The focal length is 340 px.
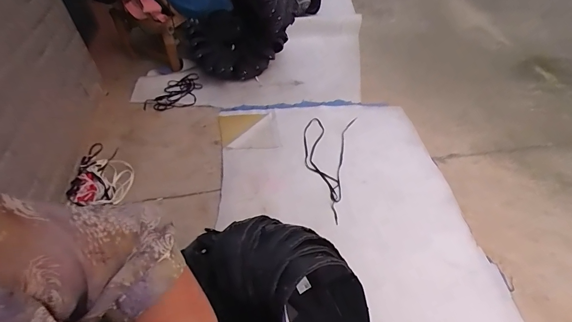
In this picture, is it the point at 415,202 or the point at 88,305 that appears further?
the point at 415,202

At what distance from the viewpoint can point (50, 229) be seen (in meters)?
0.237

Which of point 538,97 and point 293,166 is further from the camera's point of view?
point 538,97

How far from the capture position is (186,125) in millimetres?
1369

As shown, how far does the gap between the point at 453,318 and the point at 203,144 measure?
98.2 centimetres

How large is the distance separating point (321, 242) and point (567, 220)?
0.909 m

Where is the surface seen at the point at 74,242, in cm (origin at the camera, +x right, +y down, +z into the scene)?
(-15.6, 6.0, 24.8)

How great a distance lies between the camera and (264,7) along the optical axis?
1.291 meters

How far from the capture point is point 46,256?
22.8cm

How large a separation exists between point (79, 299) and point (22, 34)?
1.084m

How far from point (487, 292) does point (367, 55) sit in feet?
4.552

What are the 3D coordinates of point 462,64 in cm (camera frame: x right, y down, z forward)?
(94.0, -51.3, 178.3)

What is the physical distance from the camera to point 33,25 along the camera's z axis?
1.077 meters

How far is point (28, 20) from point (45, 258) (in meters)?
1.178

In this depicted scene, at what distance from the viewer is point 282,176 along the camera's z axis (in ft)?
3.795

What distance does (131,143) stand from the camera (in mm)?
1317

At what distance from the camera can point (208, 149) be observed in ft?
4.169

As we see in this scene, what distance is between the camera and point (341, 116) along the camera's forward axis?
135.8cm

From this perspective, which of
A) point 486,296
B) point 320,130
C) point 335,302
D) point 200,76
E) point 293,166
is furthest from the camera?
point 200,76

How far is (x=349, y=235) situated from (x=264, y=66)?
3.077 ft

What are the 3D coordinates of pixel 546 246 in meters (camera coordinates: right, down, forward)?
(0.761, 0.250, 0.980)

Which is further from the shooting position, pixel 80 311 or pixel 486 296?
pixel 486 296

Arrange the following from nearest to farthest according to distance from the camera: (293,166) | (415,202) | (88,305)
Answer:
(88,305)
(415,202)
(293,166)
